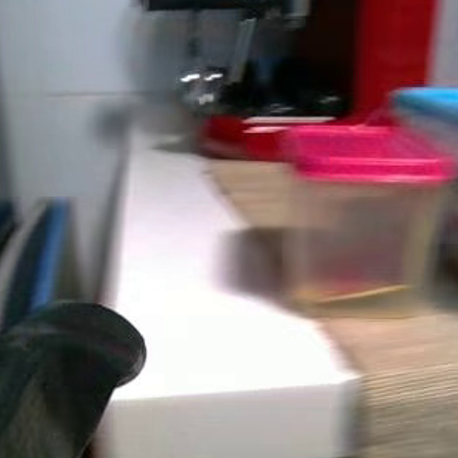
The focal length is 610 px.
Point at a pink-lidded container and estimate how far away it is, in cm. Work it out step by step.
Position in the image: (371, 185)
Edges: (291, 221), (439, 221)
Apparent span = 439 − 291 = 148 px
Actual span ≈ 6.0 cm
Depth = focal length × actual span ÷ apparent span = 610 × 6.0 ÷ 148 = 24.7 cm
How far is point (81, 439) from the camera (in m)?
0.091
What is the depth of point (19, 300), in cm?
46.4
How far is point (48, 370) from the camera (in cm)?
7.6
